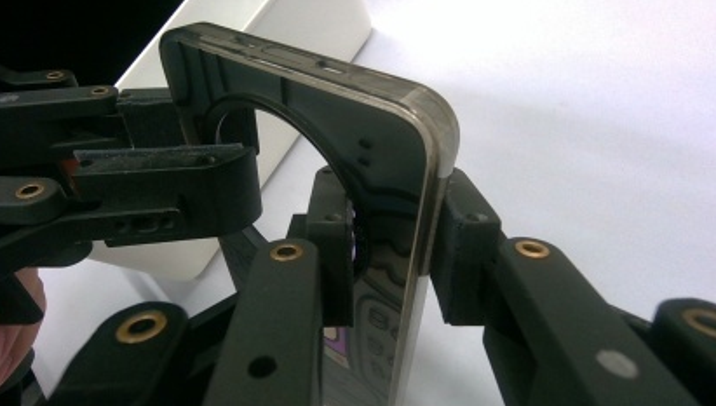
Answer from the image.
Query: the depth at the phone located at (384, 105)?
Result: 0.072 m.
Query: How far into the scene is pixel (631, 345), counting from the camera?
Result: 0.050 m.
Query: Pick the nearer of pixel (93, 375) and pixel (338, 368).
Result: Pixel (93, 375).
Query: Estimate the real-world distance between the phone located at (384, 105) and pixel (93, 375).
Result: 0.062 m.
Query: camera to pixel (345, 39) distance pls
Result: 0.301 m.
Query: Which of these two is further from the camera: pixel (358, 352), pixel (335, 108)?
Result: Pixel (358, 352).
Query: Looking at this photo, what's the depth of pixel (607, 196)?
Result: 0.194 m.
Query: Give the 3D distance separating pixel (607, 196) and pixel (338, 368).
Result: 0.162 m.
